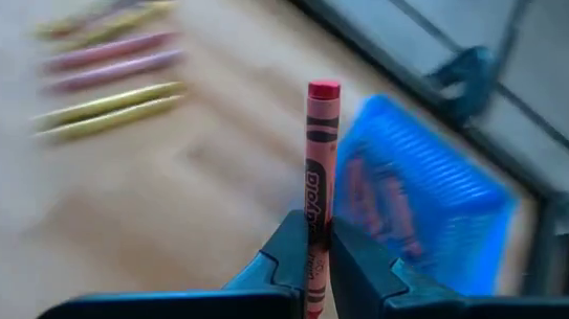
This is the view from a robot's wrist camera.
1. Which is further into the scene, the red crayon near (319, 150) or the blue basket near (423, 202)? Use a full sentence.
In terms of distance to the camera, between the red crayon near (319, 150) and the blue basket near (423, 202) the larger belongs to the blue basket.
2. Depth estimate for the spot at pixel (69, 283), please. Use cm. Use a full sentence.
The distance between the lens and the spot at pixel (69, 283) is 21.0 cm.
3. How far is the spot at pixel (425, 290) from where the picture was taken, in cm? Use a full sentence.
The camera sees the spot at pixel (425, 290) at a depth of 6.1 cm.
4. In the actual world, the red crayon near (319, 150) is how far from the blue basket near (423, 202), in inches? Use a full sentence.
The blue basket near (423, 202) lies at a distance from the red crayon near (319, 150) of about 10.1 in.
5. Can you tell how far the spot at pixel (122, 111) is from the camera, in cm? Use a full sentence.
The distance from the camera to the spot at pixel (122, 111) is 25.0 cm.
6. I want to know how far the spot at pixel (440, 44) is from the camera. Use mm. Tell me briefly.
The spot at pixel (440, 44) sits 1642 mm from the camera.
